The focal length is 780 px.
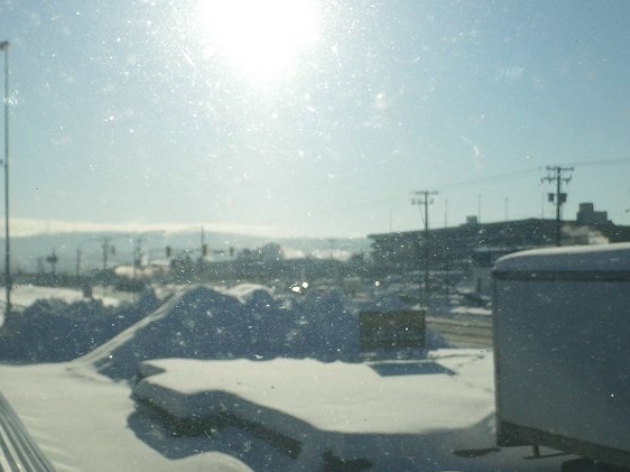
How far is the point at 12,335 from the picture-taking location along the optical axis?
92.6 feet

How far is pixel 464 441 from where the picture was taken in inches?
400

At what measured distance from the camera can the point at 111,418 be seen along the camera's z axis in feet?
49.0

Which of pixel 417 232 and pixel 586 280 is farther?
pixel 417 232

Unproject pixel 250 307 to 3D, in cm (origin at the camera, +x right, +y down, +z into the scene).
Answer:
(-236, 267, 2841)

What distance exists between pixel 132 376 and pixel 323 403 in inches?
441

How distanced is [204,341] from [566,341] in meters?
18.3

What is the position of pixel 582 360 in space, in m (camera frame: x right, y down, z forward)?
(3.05, 1.43, 8.84)

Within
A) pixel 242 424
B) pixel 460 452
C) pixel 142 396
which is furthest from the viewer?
pixel 142 396

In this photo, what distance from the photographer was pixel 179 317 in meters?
26.7

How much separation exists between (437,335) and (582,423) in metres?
16.7

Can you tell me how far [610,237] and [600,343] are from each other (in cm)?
227

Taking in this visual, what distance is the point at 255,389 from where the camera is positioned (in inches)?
523

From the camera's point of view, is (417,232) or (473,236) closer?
(473,236)

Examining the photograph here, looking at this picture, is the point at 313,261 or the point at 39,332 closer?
the point at 39,332

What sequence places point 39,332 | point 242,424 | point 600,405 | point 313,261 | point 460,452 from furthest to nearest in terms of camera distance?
1. point 313,261
2. point 39,332
3. point 242,424
4. point 460,452
5. point 600,405

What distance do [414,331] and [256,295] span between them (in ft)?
27.9

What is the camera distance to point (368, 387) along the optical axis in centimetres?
1413

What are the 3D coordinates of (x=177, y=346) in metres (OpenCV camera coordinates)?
(-4.44, 3.62, 24.99)

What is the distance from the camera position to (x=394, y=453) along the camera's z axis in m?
9.53

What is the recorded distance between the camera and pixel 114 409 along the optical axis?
1605 cm

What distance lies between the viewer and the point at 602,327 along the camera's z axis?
863 cm

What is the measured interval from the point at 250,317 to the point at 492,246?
53.7 ft
